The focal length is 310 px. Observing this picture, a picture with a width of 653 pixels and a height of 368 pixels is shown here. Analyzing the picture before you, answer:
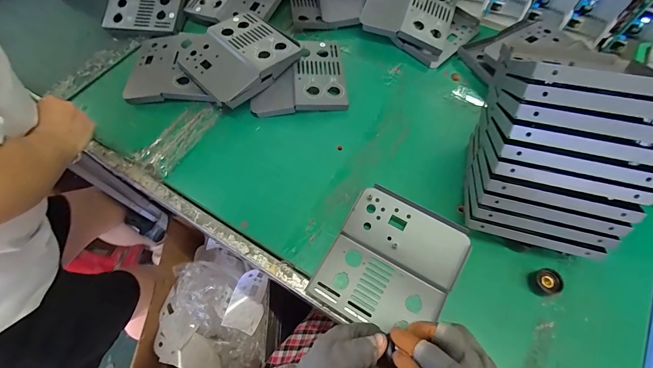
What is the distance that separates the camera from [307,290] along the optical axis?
15.65 inches

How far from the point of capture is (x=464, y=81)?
56.0 centimetres

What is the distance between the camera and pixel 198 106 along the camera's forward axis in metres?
0.545

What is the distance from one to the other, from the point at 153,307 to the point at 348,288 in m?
0.505

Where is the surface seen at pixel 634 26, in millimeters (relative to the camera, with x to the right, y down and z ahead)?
(530, -271, 524)

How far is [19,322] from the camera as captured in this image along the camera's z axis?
393 mm

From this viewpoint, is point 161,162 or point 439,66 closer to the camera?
point 161,162

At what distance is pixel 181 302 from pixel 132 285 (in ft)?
0.483

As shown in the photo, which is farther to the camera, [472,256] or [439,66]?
[439,66]

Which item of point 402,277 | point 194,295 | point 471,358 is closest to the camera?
point 471,358

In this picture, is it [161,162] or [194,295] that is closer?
[161,162]

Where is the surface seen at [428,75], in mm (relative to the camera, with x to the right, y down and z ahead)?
(189, -200, 566)

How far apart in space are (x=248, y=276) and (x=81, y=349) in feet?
1.108

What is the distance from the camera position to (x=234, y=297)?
74.5 cm

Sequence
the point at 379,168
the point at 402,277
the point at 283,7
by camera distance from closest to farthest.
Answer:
the point at 402,277 → the point at 379,168 → the point at 283,7

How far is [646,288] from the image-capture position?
0.388 meters

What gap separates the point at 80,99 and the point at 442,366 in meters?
0.716

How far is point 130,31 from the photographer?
64.5 centimetres

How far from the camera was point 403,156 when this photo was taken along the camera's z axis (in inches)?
19.56

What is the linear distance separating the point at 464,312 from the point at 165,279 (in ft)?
2.130

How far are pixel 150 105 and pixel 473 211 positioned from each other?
21.73 inches

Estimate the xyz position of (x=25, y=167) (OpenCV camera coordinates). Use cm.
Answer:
(-28.4, -1.6, 28.9)

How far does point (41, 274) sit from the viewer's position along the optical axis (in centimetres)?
42.9
